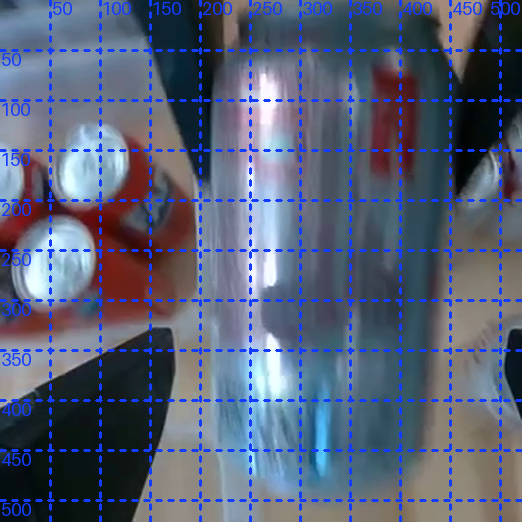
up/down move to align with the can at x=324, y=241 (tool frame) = 18 mm up
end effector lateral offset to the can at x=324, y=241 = 4 mm to the left
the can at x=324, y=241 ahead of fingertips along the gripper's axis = 20 mm
